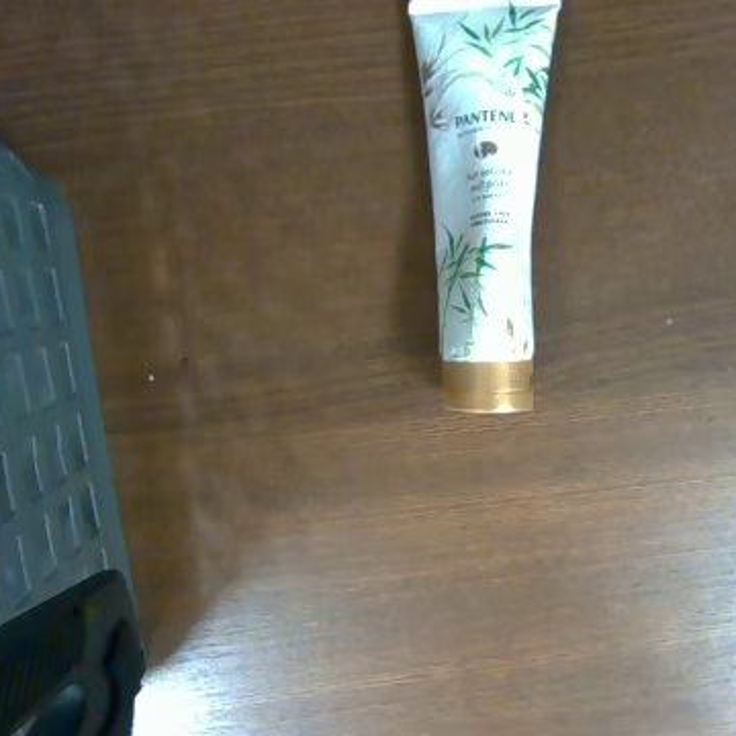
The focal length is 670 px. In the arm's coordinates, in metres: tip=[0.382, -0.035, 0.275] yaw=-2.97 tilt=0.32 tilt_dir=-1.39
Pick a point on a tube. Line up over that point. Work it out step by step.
Tube: at (481, 37)
Where the gripper would land: (468, 372)
Offset right in the picture ≈ 0.004 m
Offset up in the picture ≈ 0.166 m
Picture right, in the arm's axes = (cos(yaw), sin(yaw)) = (cos(-2.97), sin(-2.97)) = (-0.985, -0.171)
Picture up, in the arm's axes = (-sin(yaw), cos(yaw)) = (0.171, -0.985)
Move = offset right * picture right + offset up * picture up = 0.004 * (-0.985, -0.171) + 0.166 * (0.171, -0.985) = (0.024, -0.164) m
New position = tip + move = (0.382, -0.035) + (0.024, -0.164) = (0.406, -0.199) m
Distance to move = sqrt(0.024^2 + (-0.164)^2) = 0.166 m
Lined up before moving (within 0.02 m)? 0.166 >= 0.02, so no
